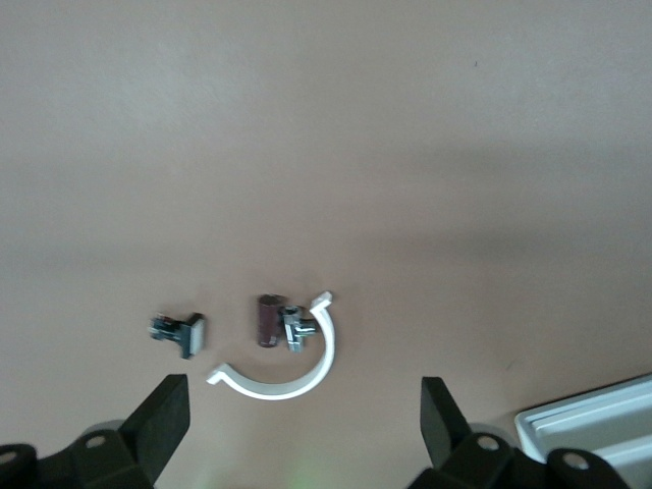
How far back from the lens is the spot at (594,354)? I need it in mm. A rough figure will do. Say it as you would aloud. five hundred twenty-six millimetres
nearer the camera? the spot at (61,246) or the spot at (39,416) the spot at (61,246)
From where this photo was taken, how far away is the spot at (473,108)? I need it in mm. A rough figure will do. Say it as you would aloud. four hundred twenty-nine millimetres
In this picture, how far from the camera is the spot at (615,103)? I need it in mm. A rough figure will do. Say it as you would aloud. four hundred twenty-seven millimetres
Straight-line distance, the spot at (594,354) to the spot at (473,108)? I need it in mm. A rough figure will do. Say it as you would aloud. three hundred sixty-nine millimetres
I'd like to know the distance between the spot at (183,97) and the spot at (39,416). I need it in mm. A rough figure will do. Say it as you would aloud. four hundred ninety-eight millimetres
